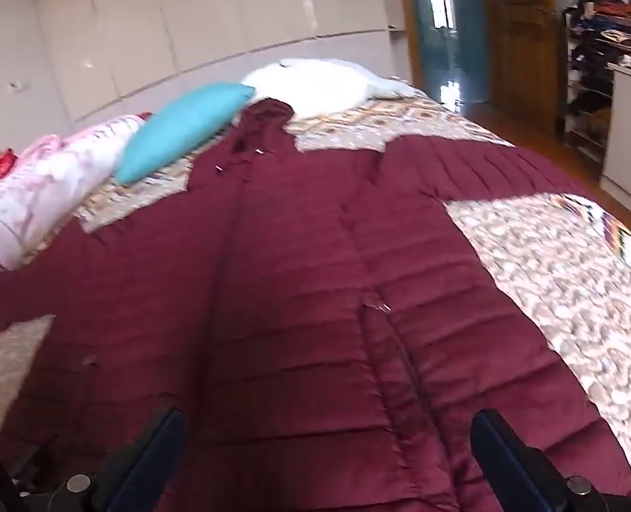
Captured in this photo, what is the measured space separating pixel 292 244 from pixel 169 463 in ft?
0.979

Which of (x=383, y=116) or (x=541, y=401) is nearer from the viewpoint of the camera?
(x=541, y=401)

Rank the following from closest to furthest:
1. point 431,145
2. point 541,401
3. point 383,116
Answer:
point 541,401 → point 431,145 → point 383,116

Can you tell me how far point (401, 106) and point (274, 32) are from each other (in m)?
1.401

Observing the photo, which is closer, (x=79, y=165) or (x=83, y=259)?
(x=83, y=259)

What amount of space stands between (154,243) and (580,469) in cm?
51.8

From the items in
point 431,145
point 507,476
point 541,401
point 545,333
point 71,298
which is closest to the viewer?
point 507,476

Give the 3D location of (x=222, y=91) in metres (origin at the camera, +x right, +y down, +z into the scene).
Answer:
(-0.253, -0.455, 0.861)

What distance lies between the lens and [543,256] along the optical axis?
0.977 ft

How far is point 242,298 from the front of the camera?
12.65 inches

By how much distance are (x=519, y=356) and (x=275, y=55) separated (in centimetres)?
216.3

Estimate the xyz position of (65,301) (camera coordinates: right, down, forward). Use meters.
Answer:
(-0.340, 0.047, 0.386)

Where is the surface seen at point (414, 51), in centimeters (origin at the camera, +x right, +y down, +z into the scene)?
(75.9, -168.1, 240.1)

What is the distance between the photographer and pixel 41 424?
0.229 meters

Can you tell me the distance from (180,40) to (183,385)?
2.186m

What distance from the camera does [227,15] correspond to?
66.40 inches

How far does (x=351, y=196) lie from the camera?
0.448 m

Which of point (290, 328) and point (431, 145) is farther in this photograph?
point (431, 145)

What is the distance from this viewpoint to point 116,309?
0.349 metres

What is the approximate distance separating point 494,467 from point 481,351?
172mm

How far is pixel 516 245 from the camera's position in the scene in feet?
1.047

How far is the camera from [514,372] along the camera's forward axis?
0.686 ft

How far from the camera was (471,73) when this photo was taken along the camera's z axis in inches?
108.43
